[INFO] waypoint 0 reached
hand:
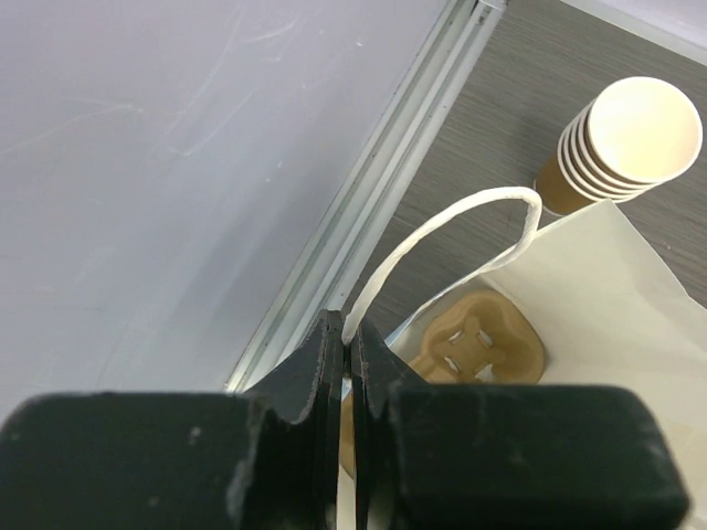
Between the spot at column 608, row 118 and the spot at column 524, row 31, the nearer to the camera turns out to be the spot at column 608, row 118.
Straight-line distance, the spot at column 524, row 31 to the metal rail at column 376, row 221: 29.7 cm.
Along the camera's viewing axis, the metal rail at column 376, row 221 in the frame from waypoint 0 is 47.8 cm out.
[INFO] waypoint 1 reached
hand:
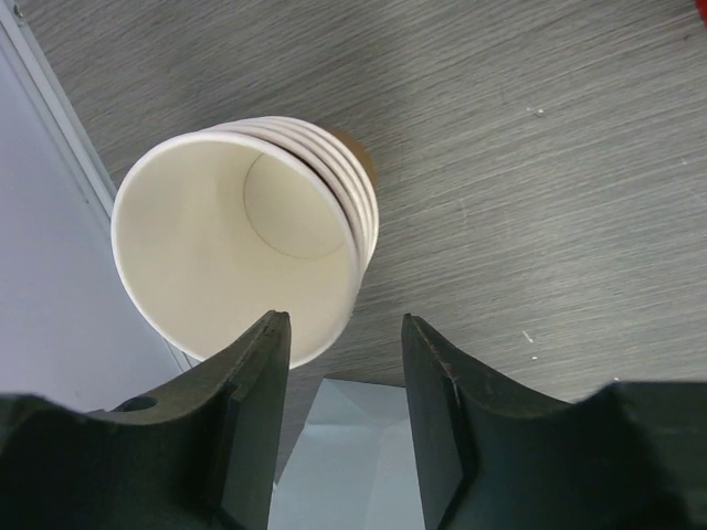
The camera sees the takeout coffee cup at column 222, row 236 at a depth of 20.7 cm.
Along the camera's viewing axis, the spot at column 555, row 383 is 30.3 cm out.
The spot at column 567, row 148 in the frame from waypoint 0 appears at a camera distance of 37.5 cm.
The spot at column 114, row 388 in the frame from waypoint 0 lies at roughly 24.1 cm from the camera.
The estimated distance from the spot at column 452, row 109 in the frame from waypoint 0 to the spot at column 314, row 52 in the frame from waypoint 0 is 27.5 cm.
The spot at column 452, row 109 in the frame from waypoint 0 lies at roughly 49.7 cm from the camera.
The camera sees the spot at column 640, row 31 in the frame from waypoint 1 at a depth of 21.8 cm.
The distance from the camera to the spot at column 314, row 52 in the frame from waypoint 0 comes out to 26.4 cm.
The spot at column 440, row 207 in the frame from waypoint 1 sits 27.1 cm from the camera.
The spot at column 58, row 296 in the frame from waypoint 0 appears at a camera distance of 16.4 cm.
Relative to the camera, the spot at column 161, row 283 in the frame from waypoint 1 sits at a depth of 16.8 cm.
